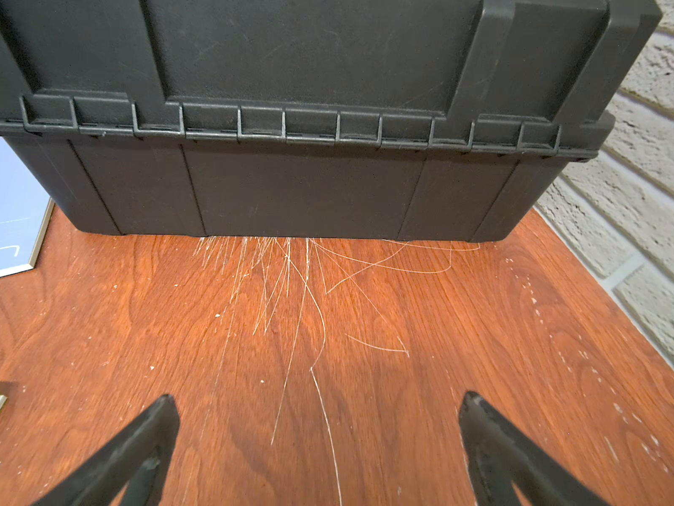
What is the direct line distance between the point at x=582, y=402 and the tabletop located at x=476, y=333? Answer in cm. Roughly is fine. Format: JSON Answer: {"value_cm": 7}
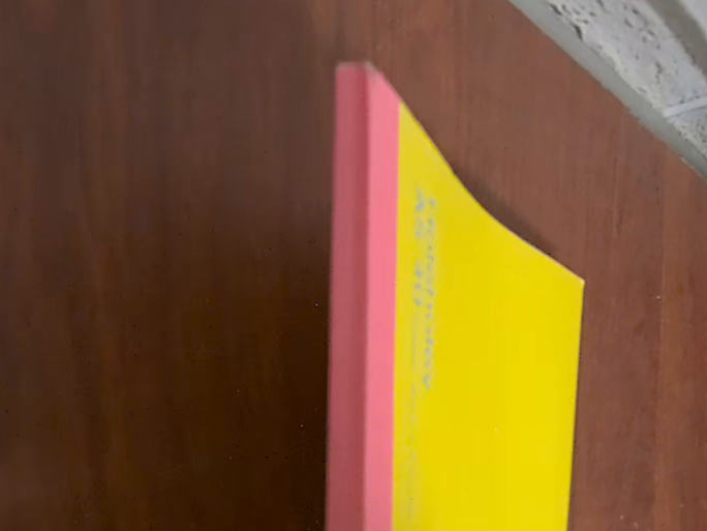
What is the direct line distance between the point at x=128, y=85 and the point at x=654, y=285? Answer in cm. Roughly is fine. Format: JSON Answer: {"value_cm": 23}
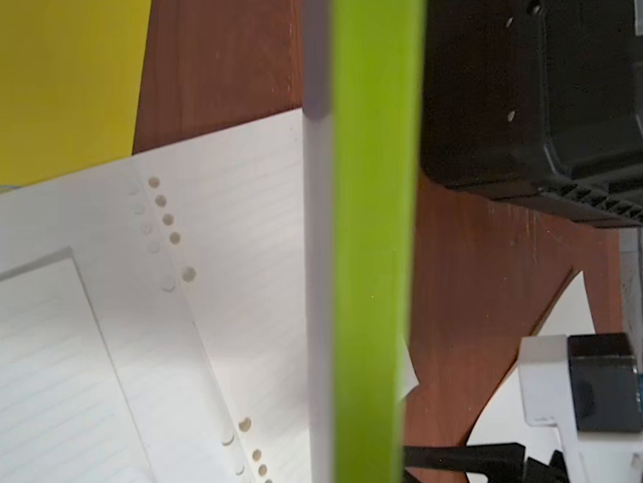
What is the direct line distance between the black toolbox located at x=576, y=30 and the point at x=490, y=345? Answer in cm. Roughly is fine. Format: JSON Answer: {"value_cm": 27}
